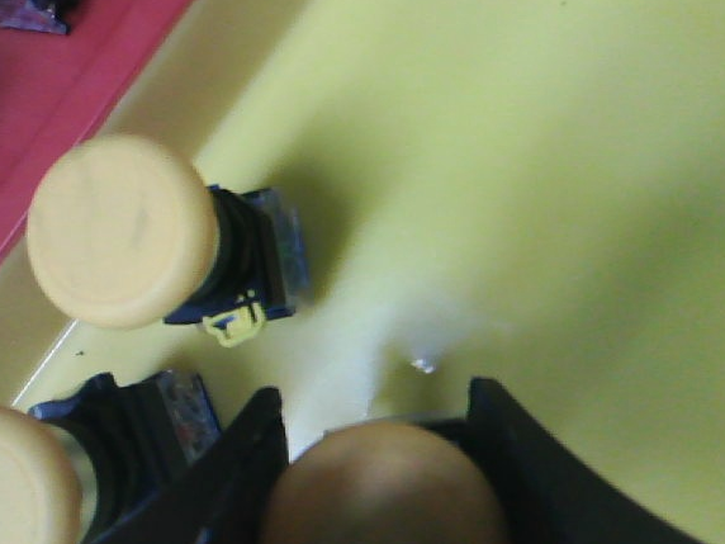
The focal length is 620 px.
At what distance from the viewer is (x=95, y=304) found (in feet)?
0.390

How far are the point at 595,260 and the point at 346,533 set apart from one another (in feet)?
0.365

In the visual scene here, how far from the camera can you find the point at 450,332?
0.585 feet

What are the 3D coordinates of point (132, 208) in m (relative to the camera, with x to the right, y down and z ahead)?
(-0.044, -0.012, 0.120)

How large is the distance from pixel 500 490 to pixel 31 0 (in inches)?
7.67

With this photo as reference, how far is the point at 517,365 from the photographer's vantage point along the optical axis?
173 mm

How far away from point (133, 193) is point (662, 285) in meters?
0.133

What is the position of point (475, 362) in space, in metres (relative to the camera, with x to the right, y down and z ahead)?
(0.032, 0.025, 0.176)

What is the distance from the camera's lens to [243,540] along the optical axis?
3.15 inches

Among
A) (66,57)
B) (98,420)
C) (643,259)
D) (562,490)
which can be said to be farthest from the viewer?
(66,57)

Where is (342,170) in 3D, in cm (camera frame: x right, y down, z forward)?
(-0.6, -3.1, 19.0)

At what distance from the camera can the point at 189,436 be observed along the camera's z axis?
0.570ft

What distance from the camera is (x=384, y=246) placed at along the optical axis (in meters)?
0.185

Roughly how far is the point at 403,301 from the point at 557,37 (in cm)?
8.8

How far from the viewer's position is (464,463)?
9.4 centimetres

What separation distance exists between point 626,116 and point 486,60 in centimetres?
4.3

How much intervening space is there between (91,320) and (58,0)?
0.442ft

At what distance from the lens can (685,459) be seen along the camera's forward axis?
0.527ft

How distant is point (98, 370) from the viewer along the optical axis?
0.203 meters

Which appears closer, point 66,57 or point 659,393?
point 659,393

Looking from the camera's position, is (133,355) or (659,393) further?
(133,355)

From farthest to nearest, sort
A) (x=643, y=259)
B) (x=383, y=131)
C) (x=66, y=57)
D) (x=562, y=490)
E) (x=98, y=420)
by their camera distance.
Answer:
(x=66, y=57) > (x=383, y=131) > (x=643, y=259) > (x=98, y=420) > (x=562, y=490)
